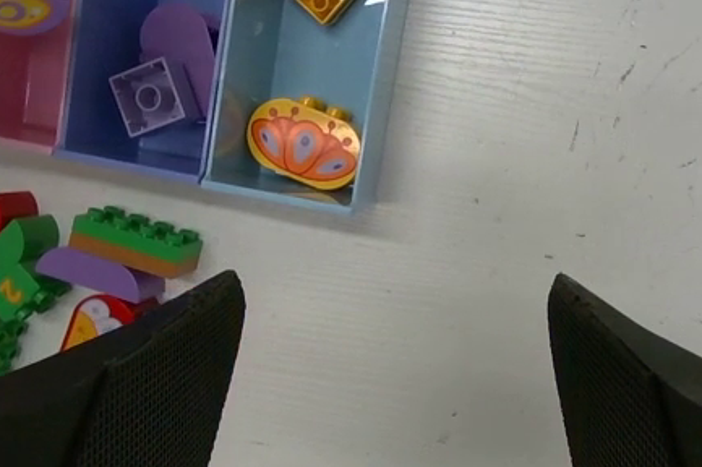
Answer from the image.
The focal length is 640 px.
Pushed sideways the long way to the frame's border, which border does the green lego seen at (0, 273) hit, right or left? Answer: Right
Should an alarm that triggers when the green lego seen at (0, 273) is left of the gripper in the camera view stay silent? Answer: No
